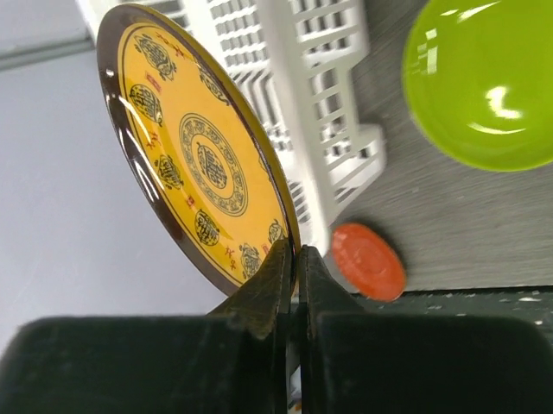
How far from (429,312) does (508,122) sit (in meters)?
0.280

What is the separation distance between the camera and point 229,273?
0.218 metres

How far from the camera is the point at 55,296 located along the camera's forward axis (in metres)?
0.796

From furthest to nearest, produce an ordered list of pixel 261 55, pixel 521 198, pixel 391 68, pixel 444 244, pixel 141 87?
pixel 261 55 > pixel 444 244 > pixel 391 68 > pixel 521 198 > pixel 141 87

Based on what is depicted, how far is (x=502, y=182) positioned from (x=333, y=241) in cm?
24.4

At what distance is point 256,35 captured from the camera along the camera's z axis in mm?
443

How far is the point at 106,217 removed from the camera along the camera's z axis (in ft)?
2.856

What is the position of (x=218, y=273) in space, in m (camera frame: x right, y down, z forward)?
(-0.034, 0.040, 0.224)

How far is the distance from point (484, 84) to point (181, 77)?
0.243 metres

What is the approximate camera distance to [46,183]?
0.827 meters

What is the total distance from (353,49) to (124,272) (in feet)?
2.403

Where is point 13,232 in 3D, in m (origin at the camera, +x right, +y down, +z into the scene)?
(-0.526, 0.051, 0.783)

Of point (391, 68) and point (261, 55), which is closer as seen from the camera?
point (391, 68)

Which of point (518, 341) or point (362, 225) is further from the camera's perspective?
point (362, 225)

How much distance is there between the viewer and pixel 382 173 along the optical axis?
419 millimetres

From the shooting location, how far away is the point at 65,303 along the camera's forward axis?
0.801 meters

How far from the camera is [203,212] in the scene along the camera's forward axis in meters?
0.222

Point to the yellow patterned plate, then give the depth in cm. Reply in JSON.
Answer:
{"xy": [194, 164], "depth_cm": 19.9}
